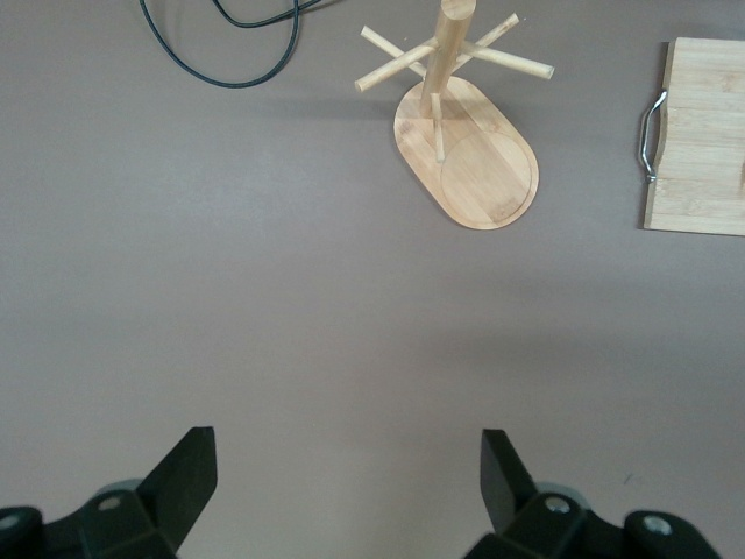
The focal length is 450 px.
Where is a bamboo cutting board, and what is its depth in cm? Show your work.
Position in the image: (696, 192)
Edge pixels: (694, 230), (705, 40)
Apparent span = √((705 - 694)² + (230 - 40)²) = 190 px
Physical span ≈ 23.8 cm
Distance = focal length · physical span / apparent span = 450 · 23.8 / 190 = 56.4 cm
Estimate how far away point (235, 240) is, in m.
0.626
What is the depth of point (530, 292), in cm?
62.2
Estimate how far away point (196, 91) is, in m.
0.605
